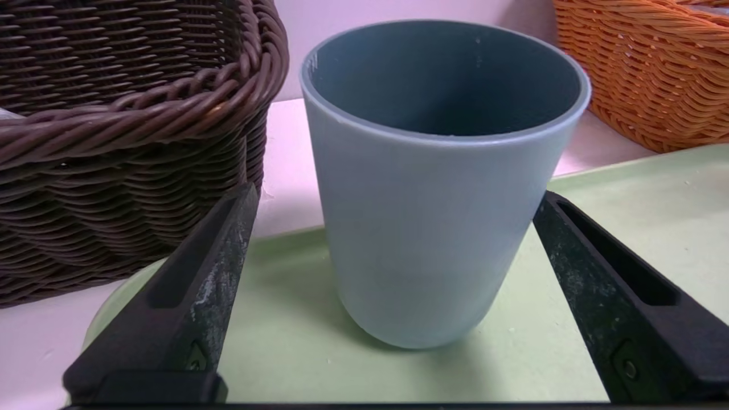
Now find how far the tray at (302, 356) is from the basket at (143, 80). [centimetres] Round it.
22 cm

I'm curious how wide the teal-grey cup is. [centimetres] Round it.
7 cm

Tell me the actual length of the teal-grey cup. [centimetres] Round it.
11 cm

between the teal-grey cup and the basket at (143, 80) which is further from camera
The basket

